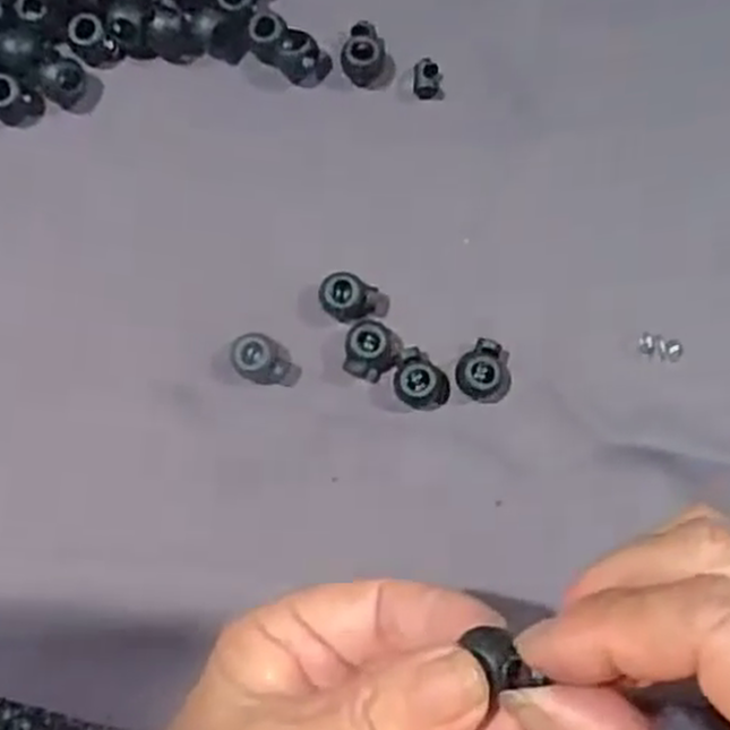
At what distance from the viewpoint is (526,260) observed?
0.317 metres

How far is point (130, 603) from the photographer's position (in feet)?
1.009

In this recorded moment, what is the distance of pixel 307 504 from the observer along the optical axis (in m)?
0.308

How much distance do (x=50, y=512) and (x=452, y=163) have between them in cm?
18.4

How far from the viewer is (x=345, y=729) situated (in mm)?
201

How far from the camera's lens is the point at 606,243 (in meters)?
0.312

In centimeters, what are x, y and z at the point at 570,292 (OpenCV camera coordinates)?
(7.2, -2.5, 31.4)

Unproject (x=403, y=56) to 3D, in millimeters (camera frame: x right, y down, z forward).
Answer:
(14, -111, 327)

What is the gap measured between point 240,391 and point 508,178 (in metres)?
0.120

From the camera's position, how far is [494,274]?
1.047ft

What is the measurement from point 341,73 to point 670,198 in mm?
125

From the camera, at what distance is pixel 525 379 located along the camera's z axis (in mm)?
314

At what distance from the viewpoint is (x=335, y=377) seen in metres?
0.309

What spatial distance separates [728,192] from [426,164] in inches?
4.19

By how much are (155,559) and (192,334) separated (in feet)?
0.252

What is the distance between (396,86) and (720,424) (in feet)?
0.540

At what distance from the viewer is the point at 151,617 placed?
0.307 m

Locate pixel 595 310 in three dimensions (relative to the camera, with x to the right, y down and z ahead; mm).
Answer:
(80, -19, 312)
